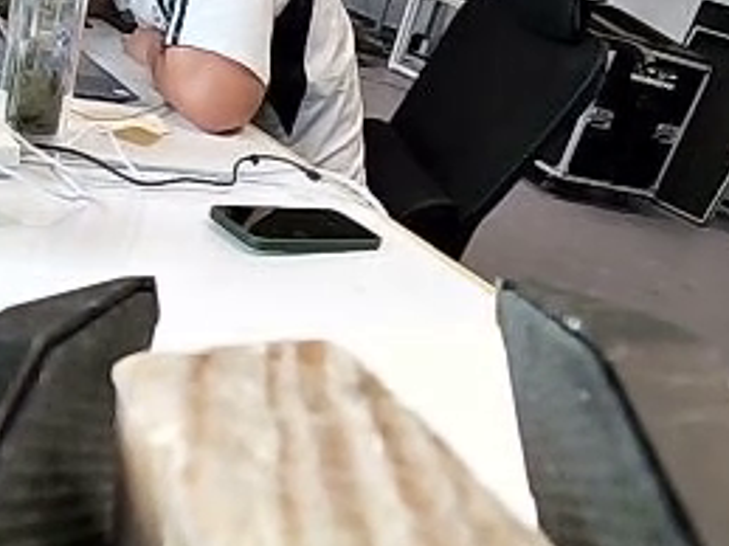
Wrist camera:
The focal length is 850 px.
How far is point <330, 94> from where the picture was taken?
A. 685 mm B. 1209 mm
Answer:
B. 1209 mm
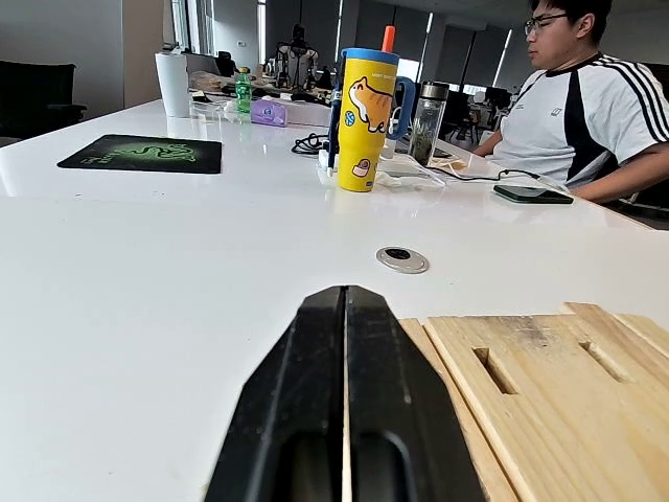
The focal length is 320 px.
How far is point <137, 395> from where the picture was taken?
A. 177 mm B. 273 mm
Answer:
A. 177 mm
